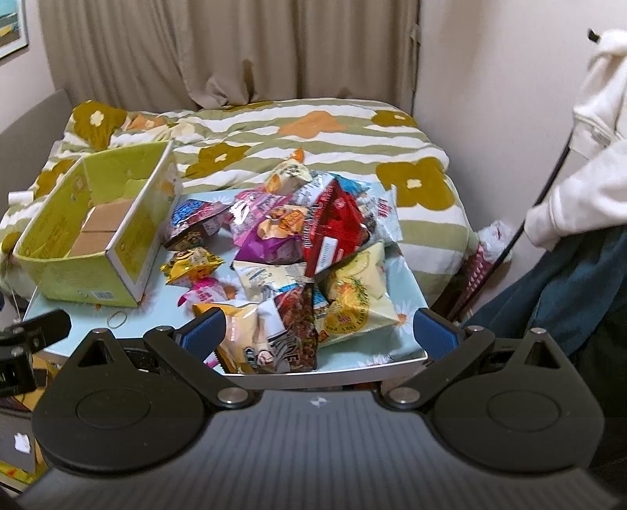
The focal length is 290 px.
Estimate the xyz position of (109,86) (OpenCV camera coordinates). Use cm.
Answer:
(-125.2, -95.0, 123.6)

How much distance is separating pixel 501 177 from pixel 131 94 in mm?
1933

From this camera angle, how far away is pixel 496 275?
0.905 m

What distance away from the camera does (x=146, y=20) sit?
3.294 ft

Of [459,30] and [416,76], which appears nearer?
[459,30]

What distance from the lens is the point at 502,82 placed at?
2.339 ft

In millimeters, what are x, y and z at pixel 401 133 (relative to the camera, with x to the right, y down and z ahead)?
(349, -452, 1110)

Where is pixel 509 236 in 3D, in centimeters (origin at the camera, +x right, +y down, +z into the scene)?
(63.4, -2.3, 80.9)

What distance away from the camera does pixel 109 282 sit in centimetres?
33.7

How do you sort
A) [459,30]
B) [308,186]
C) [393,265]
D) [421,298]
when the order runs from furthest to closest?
[459,30]
[308,186]
[393,265]
[421,298]

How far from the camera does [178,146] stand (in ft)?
3.609

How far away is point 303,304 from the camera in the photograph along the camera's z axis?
281mm

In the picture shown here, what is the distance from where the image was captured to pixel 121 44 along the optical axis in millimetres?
1063

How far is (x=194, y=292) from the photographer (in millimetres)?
328

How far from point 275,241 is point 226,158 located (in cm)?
76.0

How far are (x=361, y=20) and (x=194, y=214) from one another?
54.82 inches

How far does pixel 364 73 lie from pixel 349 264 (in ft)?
4.687

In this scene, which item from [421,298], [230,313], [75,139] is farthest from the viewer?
[75,139]

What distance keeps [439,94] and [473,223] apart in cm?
63.2

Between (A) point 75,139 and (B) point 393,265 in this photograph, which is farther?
(A) point 75,139

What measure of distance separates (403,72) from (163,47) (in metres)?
1.326

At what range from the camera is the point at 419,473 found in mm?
35

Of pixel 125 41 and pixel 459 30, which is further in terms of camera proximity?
pixel 125 41
